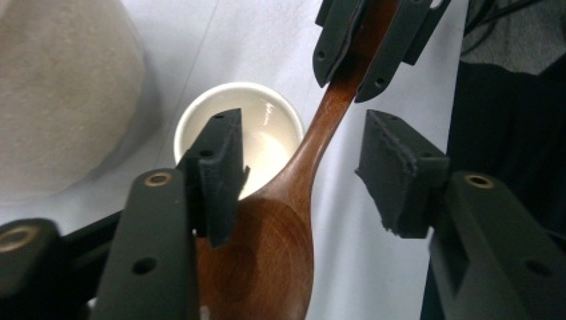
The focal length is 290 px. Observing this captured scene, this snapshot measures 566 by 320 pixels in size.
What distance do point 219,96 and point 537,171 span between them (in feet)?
0.969

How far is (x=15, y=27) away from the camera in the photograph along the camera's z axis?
0.329ft

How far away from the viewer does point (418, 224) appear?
0.084 metres

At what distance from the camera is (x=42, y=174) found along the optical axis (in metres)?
0.151

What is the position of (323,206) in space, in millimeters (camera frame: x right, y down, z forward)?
(28, 32, 202)

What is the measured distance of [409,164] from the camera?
0.254 ft

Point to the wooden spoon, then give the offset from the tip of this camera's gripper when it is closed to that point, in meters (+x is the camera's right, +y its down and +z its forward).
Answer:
(280,226), offset (-0.005, 0.026, -0.012)

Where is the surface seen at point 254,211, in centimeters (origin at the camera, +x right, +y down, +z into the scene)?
(-0.9, 1.7, 9.4)

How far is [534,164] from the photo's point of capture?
10.55 inches

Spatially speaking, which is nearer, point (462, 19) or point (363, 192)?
point (363, 192)

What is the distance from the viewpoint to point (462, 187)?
7.1 cm

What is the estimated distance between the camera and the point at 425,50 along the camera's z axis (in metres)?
0.230

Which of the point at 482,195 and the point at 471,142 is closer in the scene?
the point at 482,195

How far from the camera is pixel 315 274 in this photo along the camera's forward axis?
0.192 meters

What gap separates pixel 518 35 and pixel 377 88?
1.324m

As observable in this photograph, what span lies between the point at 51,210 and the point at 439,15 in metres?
0.252

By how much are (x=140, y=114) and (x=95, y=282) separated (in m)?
0.175
